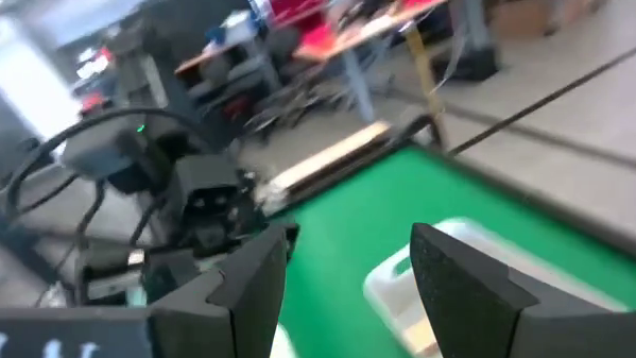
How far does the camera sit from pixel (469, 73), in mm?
2885 mm
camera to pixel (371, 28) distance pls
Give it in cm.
235.9 cm
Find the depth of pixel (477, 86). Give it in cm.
278.5 cm
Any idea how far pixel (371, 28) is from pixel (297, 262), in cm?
217.5 cm
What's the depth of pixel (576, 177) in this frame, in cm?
159.6 cm
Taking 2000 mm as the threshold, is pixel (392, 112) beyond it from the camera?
yes
